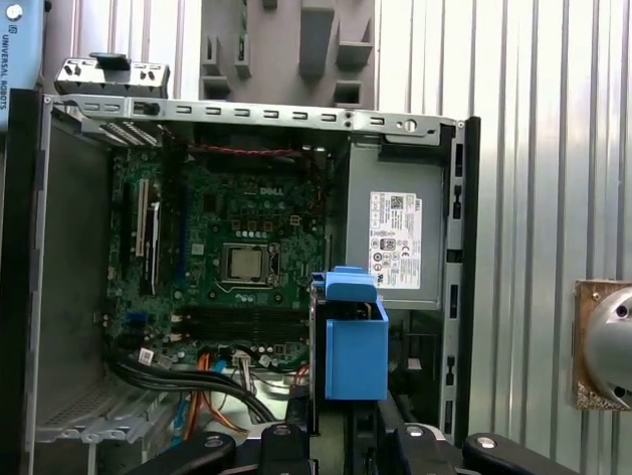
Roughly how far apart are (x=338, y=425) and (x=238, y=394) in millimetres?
284

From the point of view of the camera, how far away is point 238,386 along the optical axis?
39.3 cm

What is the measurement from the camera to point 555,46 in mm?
500

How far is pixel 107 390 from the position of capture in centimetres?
40.4

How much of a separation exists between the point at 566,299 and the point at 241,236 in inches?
15.99

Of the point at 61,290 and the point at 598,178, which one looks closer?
the point at 61,290

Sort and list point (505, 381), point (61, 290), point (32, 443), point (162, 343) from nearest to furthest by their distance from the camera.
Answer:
point (32, 443) < point (61, 290) < point (162, 343) < point (505, 381)

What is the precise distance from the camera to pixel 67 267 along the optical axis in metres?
0.372

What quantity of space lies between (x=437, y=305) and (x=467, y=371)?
0.055 m

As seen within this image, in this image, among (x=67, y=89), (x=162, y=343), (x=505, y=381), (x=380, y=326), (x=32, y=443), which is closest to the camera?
(x=380, y=326)

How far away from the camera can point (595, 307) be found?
476 mm

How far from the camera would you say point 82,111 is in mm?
296

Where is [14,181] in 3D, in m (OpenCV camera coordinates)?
(-0.223, -0.041, 0.292)

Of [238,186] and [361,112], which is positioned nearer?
[361,112]

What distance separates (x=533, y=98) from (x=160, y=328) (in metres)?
0.529

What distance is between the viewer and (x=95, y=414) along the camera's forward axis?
0.347m

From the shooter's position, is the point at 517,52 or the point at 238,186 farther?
the point at 517,52

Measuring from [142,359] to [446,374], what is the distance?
0.911 feet

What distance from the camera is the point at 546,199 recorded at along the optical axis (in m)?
0.492

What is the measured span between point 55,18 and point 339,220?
41.6 cm

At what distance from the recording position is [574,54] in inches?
19.70

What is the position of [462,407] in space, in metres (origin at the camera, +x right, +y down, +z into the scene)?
(0.115, 0.132, 0.306)

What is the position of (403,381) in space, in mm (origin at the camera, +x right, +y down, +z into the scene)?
(101, 166, 454)
